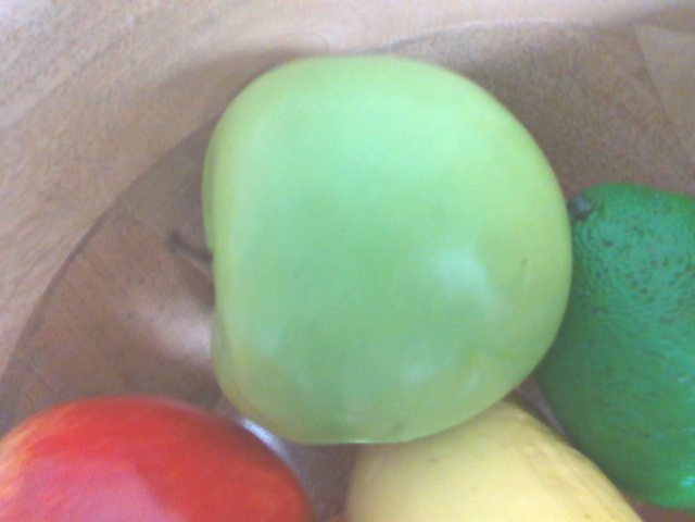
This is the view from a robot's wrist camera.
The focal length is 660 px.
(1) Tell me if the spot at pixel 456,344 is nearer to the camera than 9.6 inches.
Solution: yes
